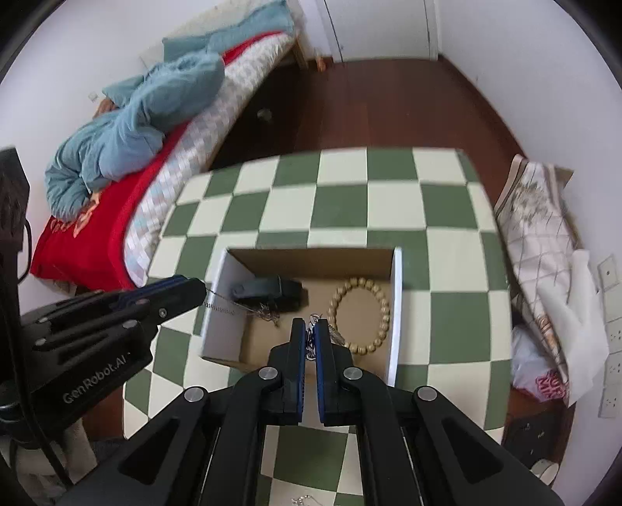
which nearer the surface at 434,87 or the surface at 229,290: The surface at 229,290.
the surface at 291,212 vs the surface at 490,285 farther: The surface at 291,212.
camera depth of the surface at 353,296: 268 millimeters.
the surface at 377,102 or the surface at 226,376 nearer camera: The surface at 226,376.
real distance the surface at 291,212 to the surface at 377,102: 1266 millimeters.
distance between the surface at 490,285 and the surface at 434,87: 1622 millimeters.
